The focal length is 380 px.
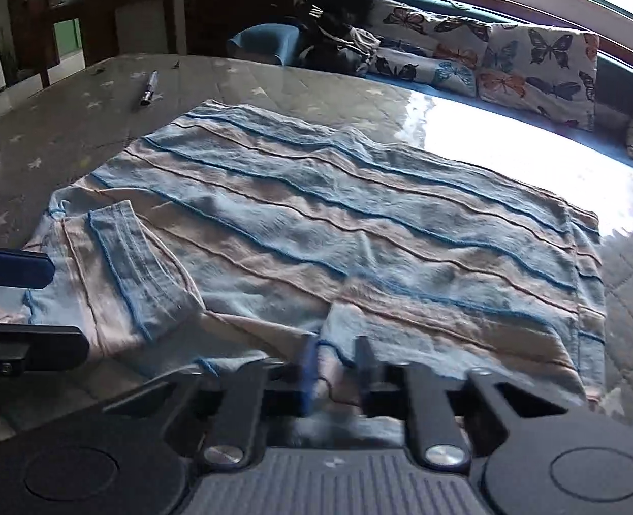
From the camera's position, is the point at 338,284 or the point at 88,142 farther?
the point at 88,142

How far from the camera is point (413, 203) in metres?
0.276

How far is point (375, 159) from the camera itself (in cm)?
31.9

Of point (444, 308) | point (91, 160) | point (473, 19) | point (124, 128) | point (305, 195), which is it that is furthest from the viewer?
point (473, 19)

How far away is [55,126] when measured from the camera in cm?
38.8

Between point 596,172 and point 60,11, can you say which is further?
point 60,11

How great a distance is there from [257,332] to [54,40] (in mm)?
4867

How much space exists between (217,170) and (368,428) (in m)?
0.239

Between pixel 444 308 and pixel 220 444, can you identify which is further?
pixel 444 308

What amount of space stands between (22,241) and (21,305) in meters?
0.085

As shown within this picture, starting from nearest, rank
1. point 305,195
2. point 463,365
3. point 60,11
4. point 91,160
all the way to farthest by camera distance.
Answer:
point 463,365 < point 305,195 < point 91,160 < point 60,11

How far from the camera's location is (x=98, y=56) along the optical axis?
249.1cm

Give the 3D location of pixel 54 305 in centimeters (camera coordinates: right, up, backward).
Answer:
(-15.7, -2.9, -18.5)

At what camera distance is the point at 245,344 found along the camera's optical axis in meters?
0.168

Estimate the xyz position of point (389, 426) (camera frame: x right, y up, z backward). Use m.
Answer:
(0.028, -0.067, -0.138)

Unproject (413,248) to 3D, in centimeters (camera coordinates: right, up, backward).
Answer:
(6.3, 0.6, -24.1)

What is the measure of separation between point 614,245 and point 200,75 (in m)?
0.556

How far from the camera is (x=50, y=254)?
209mm

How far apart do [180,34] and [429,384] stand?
9.468 feet

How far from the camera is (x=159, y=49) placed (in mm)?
2379

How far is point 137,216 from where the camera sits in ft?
0.833

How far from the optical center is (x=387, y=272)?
22.5 cm

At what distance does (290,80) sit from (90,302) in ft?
1.317
